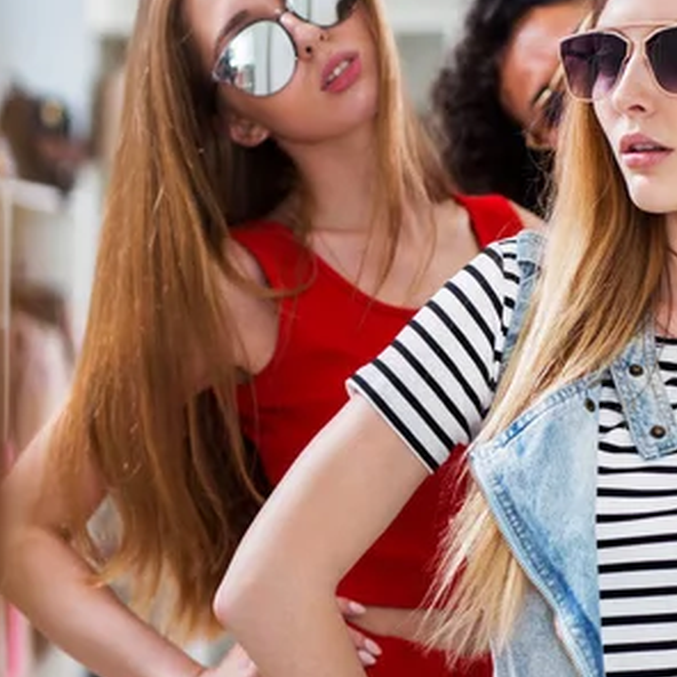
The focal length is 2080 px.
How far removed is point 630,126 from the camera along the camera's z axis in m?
1.60

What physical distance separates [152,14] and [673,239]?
653 millimetres

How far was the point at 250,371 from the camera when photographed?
2008 mm

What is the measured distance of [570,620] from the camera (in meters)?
1.49

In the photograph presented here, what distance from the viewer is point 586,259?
1.63 m

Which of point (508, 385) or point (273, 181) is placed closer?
point (508, 385)

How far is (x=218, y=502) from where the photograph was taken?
2024 mm

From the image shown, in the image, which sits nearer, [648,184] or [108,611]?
[648,184]

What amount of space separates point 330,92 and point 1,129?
13.5 feet

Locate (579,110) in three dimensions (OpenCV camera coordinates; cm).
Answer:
(20, -18, 168)

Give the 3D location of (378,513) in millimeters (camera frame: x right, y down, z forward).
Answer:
(32, 138, 1634)

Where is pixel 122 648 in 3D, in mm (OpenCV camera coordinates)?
(-220, 316, 2115)

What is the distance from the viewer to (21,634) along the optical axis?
19.6 ft

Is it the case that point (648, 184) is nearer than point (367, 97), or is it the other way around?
point (648, 184)

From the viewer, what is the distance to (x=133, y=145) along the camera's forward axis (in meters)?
2.03

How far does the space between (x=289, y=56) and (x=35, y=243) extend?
4423 millimetres

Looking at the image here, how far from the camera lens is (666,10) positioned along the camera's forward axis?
1.61 m

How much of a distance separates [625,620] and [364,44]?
740 mm

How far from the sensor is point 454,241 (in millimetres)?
2082

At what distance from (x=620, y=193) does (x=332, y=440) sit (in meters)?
0.30

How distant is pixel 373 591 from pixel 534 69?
0.80 meters
